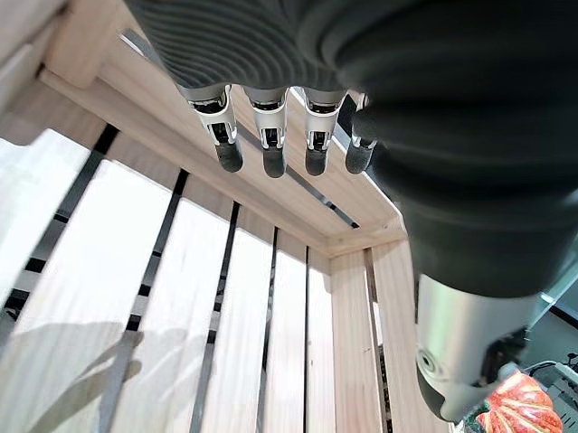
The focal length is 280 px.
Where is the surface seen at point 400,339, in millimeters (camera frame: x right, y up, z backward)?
(153, -170, -378)

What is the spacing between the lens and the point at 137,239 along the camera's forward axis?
27.5 cm

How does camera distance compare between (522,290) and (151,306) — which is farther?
(151,306)

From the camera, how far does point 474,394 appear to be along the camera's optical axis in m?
0.097

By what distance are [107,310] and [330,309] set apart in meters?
0.329

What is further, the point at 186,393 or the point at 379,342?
the point at 379,342

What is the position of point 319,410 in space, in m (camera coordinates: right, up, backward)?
(0.043, -0.270, -0.376)

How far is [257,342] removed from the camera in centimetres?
34.6

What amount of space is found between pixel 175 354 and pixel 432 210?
28.3 centimetres

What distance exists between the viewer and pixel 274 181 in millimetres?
393

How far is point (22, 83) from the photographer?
0.225 meters

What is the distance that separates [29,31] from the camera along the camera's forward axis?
0.178 meters

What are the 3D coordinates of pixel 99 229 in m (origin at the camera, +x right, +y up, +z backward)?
(-0.166, -0.012, -0.252)

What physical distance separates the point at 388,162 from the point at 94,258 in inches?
10.27

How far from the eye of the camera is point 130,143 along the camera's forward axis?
307 mm

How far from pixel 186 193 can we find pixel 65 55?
0.509ft

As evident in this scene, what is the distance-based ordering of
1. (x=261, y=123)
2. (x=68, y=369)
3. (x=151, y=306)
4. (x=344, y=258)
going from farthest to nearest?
(x=344, y=258) → (x=151, y=306) → (x=68, y=369) → (x=261, y=123)

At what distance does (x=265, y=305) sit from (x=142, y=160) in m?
0.227

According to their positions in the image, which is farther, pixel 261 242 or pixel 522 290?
pixel 261 242

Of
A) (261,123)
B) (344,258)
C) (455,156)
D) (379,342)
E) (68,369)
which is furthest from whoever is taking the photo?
(344,258)

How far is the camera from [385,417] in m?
0.342

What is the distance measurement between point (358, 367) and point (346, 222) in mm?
222

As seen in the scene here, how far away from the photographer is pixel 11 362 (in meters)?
0.184
